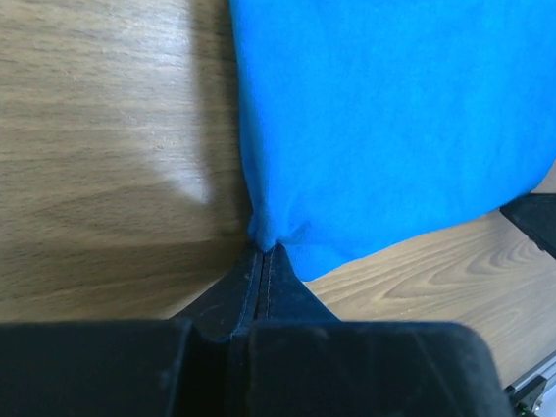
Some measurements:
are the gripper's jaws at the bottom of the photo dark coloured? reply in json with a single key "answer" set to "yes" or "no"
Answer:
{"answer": "yes"}
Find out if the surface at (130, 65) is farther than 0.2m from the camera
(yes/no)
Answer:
No
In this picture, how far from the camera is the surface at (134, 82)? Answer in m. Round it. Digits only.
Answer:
0.11
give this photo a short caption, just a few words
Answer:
gripper pinching a blue cloth
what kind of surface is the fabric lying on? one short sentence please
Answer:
the fabric is lying on a wood-grain surface.
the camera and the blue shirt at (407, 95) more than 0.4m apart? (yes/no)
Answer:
No
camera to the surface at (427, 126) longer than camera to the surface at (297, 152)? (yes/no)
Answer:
Yes
